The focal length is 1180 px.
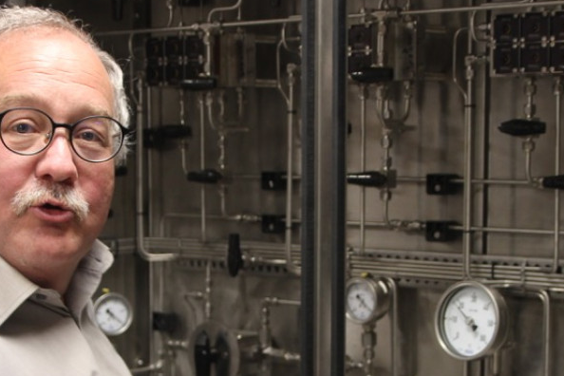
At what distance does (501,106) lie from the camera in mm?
2554

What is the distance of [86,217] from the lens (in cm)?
155

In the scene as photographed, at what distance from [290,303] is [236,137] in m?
0.45

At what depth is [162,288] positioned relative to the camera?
10.2 feet

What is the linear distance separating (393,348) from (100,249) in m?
1.12

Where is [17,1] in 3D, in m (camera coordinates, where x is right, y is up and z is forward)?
(-0.57, 0.40, 2.55)

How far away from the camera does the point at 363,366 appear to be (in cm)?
271

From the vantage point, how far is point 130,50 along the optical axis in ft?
9.73

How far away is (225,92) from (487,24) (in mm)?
703

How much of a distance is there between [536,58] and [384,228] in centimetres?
57

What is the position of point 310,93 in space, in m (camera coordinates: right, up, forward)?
(0.05, 0.16, 1.96)

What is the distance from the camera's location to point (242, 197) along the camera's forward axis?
2.98 m

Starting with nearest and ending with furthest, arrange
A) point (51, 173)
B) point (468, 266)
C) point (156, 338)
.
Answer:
1. point (51, 173)
2. point (468, 266)
3. point (156, 338)

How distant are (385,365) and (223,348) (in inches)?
16.2

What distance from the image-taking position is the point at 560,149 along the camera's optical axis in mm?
2480

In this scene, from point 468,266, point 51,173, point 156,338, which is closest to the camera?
point 51,173

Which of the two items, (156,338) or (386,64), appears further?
(156,338)

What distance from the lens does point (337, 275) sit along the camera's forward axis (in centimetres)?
198

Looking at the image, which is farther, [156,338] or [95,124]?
[156,338]

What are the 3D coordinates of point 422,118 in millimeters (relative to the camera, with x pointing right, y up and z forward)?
(314, 156, 2672)

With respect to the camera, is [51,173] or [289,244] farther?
[289,244]

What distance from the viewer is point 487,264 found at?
254cm

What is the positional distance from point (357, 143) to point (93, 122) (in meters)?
1.29
